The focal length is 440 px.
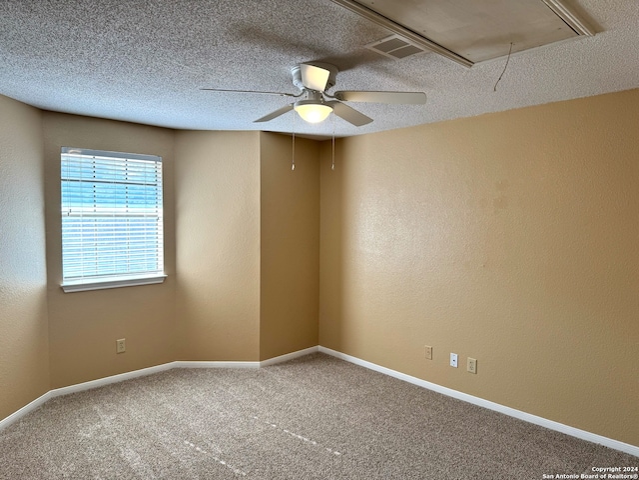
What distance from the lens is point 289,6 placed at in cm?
165

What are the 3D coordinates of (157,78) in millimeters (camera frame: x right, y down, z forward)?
(-925, -920, 2527)

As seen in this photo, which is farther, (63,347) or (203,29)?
(63,347)

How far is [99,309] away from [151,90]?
1.97 meters

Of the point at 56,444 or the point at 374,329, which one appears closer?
the point at 56,444

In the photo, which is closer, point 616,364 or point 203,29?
point 203,29

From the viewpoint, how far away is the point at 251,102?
304cm

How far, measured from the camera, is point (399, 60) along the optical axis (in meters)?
2.19

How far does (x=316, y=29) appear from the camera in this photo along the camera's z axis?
72.4 inches

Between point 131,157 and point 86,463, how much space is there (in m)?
2.42

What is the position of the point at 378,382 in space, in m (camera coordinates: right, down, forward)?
(0.52, 1.26, 3.91)

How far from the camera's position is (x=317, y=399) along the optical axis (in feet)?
11.6

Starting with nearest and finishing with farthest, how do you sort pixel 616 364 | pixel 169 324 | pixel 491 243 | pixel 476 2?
pixel 476 2, pixel 616 364, pixel 491 243, pixel 169 324

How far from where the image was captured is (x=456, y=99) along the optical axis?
2.92 m

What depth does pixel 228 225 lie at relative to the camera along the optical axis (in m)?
4.20

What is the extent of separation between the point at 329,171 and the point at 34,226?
2.65 m

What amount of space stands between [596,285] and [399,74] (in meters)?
1.84

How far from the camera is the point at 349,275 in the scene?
445 centimetres

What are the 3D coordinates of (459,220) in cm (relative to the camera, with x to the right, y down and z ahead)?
(112, -16, 354)

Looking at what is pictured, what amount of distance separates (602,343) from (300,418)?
2082 millimetres

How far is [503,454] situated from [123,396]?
2835 millimetres

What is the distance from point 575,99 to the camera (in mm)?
2895

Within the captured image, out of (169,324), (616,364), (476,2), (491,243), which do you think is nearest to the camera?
(476,2)
